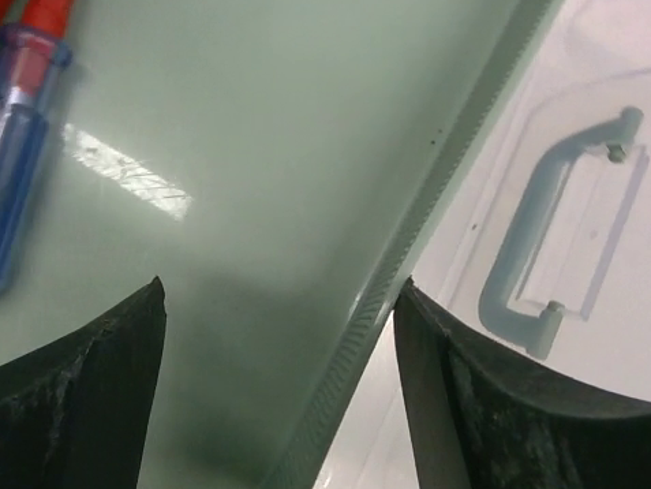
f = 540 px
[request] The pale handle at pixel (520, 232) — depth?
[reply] It's 11.1 inches away.
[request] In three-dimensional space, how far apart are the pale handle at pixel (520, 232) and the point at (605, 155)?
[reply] Approximately 2.7 inches.
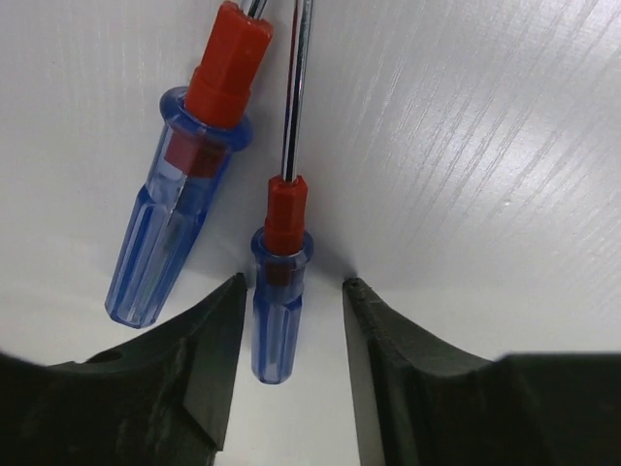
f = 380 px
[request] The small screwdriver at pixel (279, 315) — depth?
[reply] It's 5.4 inches away.
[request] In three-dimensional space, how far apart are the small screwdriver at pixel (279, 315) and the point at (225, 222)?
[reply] Approximately 1.5 inches.
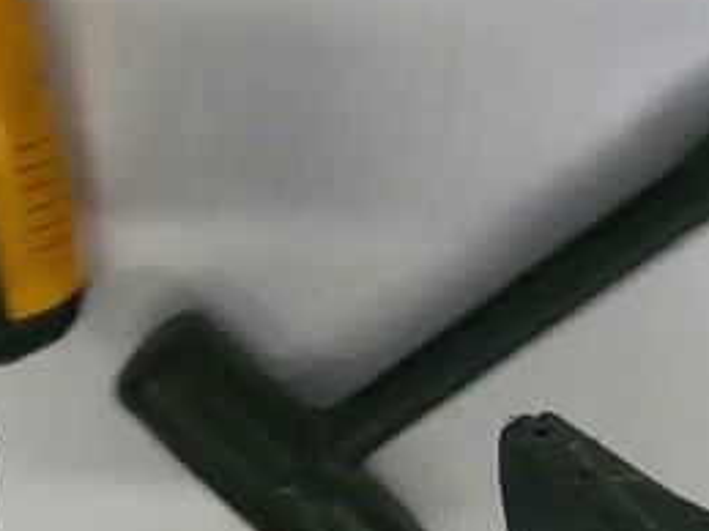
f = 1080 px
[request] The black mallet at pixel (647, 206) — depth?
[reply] It's 7.1 inches away.
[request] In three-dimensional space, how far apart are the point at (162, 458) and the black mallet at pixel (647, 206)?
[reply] Approximately 4.2 inches.
